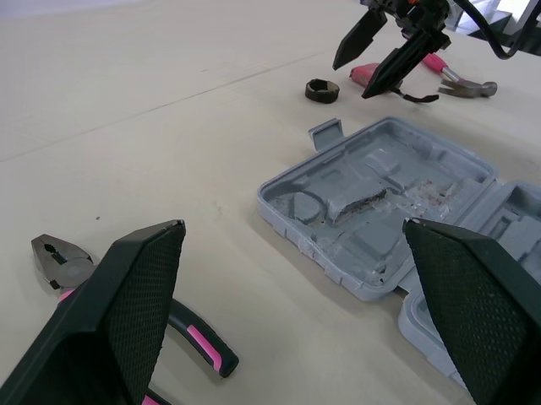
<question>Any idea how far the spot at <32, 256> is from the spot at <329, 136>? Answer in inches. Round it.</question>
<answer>I get 10 in.</answer>
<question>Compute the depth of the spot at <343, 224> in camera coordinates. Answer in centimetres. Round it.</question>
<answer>The spot at <343, 224> sits about 25 cm away.</answer>
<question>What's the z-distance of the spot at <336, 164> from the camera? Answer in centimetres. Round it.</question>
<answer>That's 30 cm.</answer>
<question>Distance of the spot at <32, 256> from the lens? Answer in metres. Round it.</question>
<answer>0.23 m, roughly.</answer>
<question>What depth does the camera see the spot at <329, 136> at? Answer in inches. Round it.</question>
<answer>The camera is 12 in from the spot at <329, 136>.</answer>
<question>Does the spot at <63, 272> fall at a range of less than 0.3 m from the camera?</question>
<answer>Yes.</answer>
